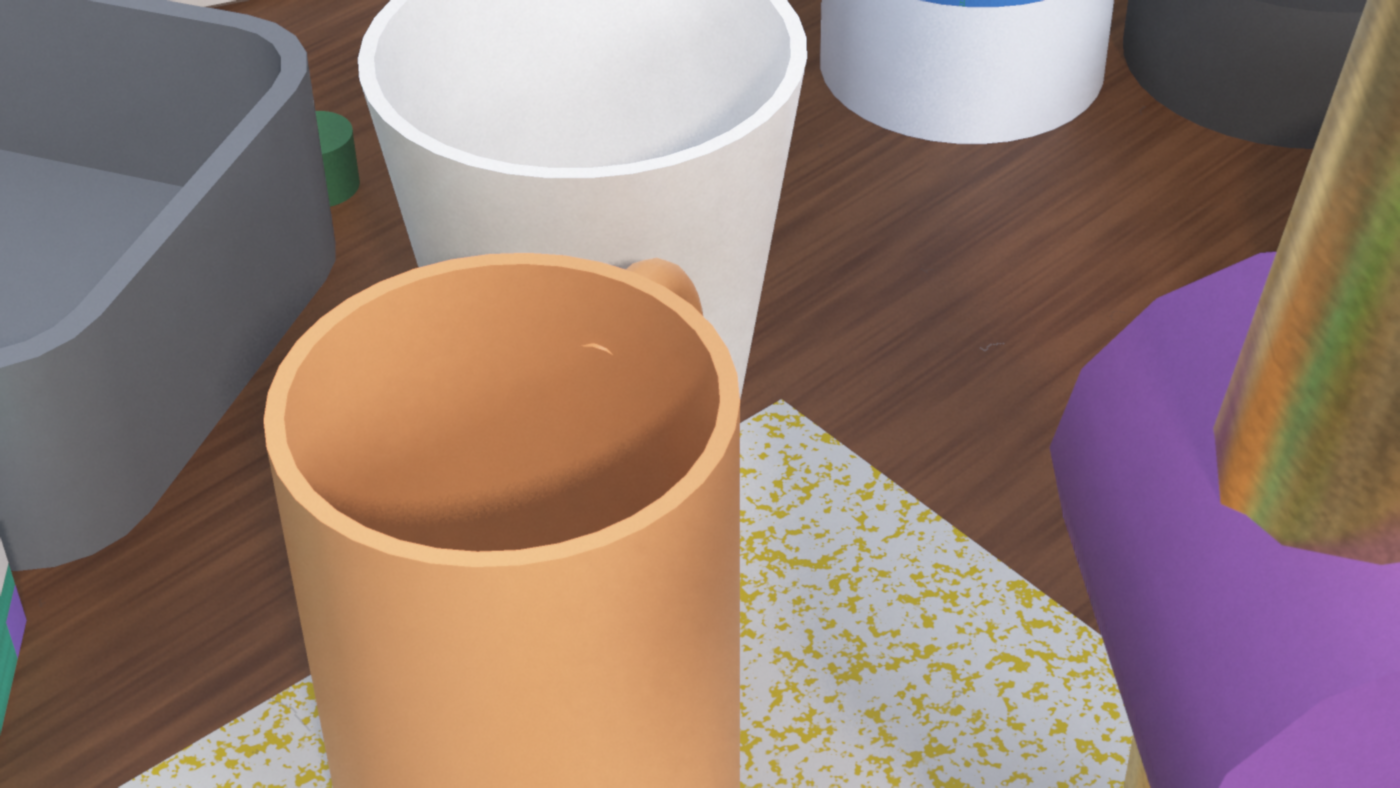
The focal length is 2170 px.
The picture puts the cup at (x=593, y=116) at a depth of 475 millimetres.
Checking the mug at (x=507, y=461) against the point at (x=1283, y=767), the one with less depth is the point at (x=1283, y=767).
The distance from the camera to the point at (x=591, y=744) is 333 millimetres.
In camera coordinates, the point at (x=250, y=113) has a depth of 474 millimetres.
Depth-wise, the point at (x=1071, y=372) exceeds the point at (x=355, y=730) by 145 millimetres.
